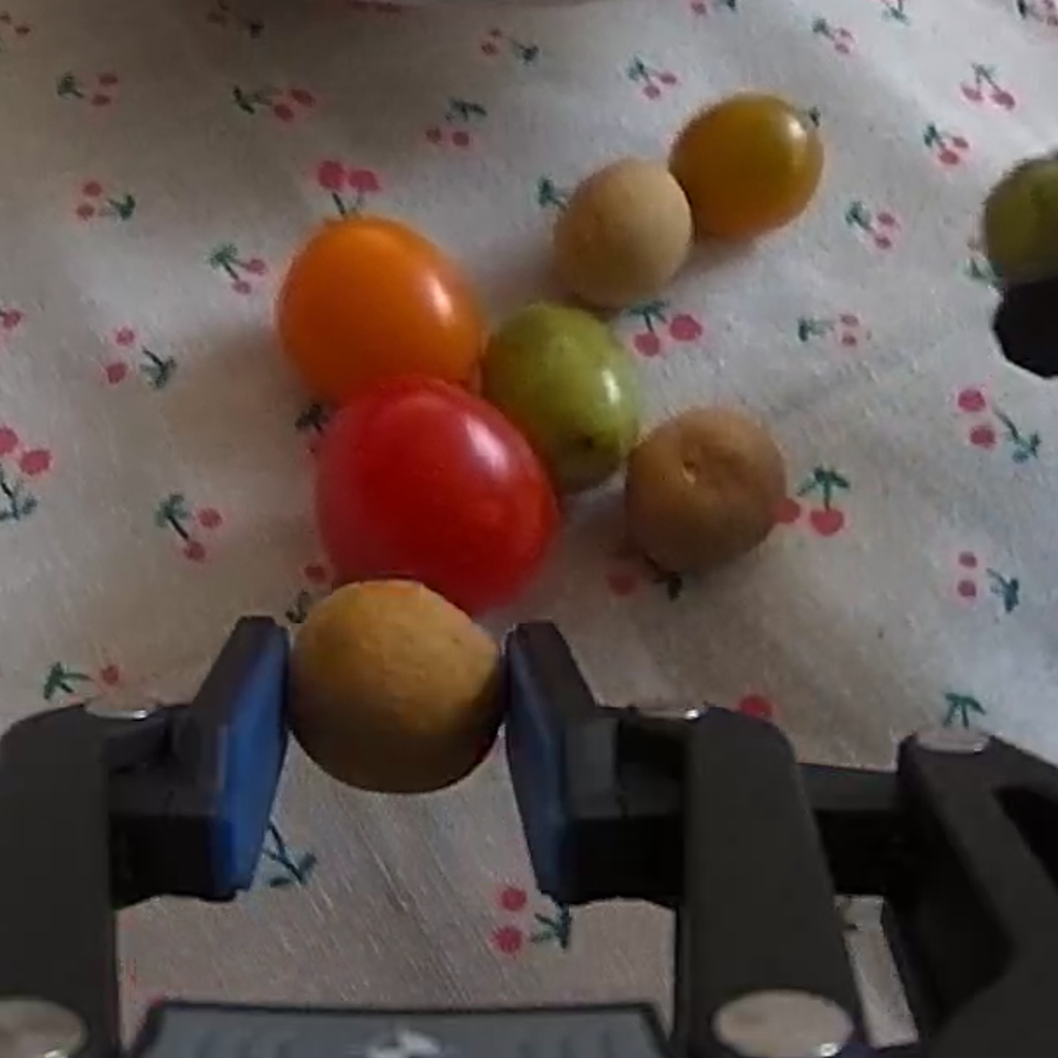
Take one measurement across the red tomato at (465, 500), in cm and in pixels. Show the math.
Physical span: about 3.8 cm
Edges: (315, 462), (559, 524)
Span in the image = sqrt((559 - 315)^2 + (524 - 462)^2) = 252 px
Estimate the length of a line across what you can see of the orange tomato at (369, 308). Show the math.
Physical span: about 3.4 cm
Edges: (276, 324), (472, 291)
Span in the image = sqrt((472 - 276)^2 + (324 - 291)^2) = 199 px
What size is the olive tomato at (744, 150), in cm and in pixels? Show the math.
Physical span: about 2.8 cm
Edges: (724, 98), (776, 229)
Span in the image = sqrt((776 - 724)^2 + (229 - 98)^2) = 141 px
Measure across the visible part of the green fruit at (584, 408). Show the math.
Physical span: about 3.1 cm
Edges: (511, 317), (626, 460)
Span in the image = sqrt((626 - 511)^2 + (460 - 317)^2) = 184 px
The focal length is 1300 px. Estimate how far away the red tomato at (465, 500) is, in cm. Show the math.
Distance from the camera = focal length * physical span / span in the image = 1300 * 3.8 / 252 = 19.6 cm
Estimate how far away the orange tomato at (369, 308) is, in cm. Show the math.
Distance from the camera = focal length * physical span / span in the image = 1300 * 3.4 / 199 = 22.2 cm
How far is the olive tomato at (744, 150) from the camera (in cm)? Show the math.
Distance from the camera = focal length * physical span / span in the image = 1300 * 2.8 / 141 = 25.8 cm
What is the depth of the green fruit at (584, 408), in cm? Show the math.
Distance from the camera = focal length * physical span / span in the image = 1300 * 3.1 / 184 = 21.9 cm
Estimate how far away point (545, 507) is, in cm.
19.7
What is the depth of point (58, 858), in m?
0.079
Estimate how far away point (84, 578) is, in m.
0.211
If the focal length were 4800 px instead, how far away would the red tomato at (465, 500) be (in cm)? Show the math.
Distance from the camera = focal length * physical span / span in the image = 4800 * 3.8 / 252 = 72.4 cm
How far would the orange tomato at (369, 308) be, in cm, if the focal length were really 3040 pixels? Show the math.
Distance from the camera = focal length * physical span / span in the image = 3040 * 3.4 / 199 = 51.9 cm
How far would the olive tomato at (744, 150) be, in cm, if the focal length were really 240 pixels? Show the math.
Distance from the camera = focal length * physical span / span in the image = 240 * 2.8 / 141 = 4.8 cm
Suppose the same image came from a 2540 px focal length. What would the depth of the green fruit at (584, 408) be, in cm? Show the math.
Distance from the camera = focal length * physical span / span in the image = 2540 * 3.1 / 184 = 42.8 cm
